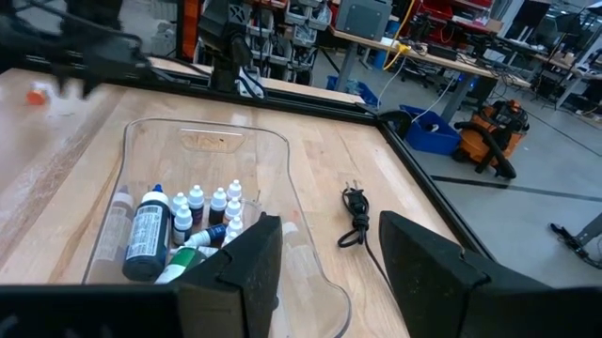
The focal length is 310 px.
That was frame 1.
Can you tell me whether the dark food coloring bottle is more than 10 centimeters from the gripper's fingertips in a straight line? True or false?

True.

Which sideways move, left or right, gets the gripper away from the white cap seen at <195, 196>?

right

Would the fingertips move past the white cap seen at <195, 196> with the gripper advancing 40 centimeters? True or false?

True.

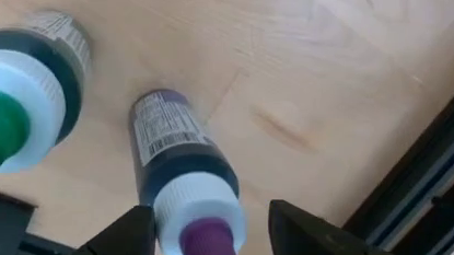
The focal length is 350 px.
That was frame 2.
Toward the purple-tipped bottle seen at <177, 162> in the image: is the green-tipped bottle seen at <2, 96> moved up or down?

down

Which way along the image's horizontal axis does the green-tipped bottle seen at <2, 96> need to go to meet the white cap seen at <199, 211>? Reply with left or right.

right

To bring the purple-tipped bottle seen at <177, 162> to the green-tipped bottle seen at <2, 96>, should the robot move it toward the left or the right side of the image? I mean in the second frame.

left

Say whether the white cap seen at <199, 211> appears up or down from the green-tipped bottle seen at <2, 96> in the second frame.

down

